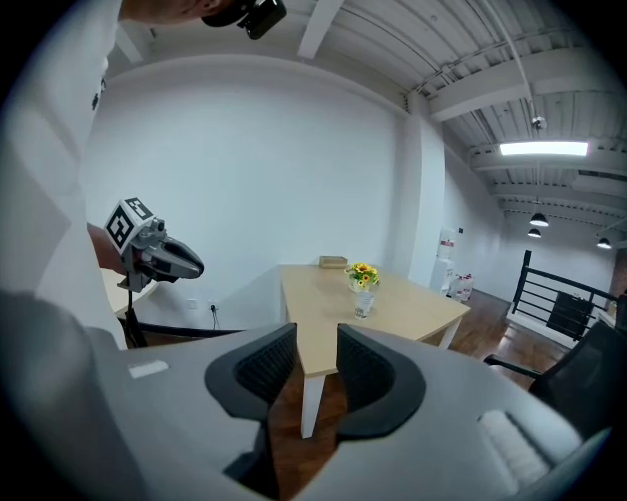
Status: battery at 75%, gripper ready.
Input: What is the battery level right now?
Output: It's at 75%.
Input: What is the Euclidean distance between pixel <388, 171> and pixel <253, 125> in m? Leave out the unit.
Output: 1.38
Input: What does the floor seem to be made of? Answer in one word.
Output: Wood
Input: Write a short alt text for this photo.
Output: A wide view from a gripper facing a light wooden table with yellow flowers in a white-walled room.
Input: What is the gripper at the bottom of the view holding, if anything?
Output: Nothing, it's empty.
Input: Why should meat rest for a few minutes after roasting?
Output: Resting lets the juices settle back through the meat so it stays moist when sliced.
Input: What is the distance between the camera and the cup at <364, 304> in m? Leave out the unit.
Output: 0.56
